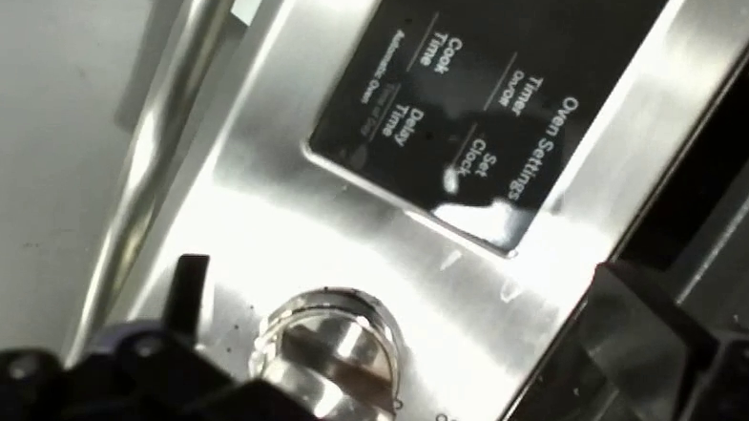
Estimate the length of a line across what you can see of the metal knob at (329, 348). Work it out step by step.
Actual size ≈ 4.9 cm
Endpoints: (266, 317), (400, 383)
Size in pixels = √((400 - 266)² + (383 - 317)²) = 149 px
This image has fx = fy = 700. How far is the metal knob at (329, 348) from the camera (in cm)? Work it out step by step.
Distance = focal length × actual size / size in pixels = 700 × 4.9 / 149 = 23.0 cm
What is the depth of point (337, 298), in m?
0.24
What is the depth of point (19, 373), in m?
0.10
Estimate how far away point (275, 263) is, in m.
0.24
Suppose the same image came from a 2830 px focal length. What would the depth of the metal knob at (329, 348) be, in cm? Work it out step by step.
Distance = focal length × actual size / size in pixels = 2830 × 4.9 / 149 = 93.1 cm
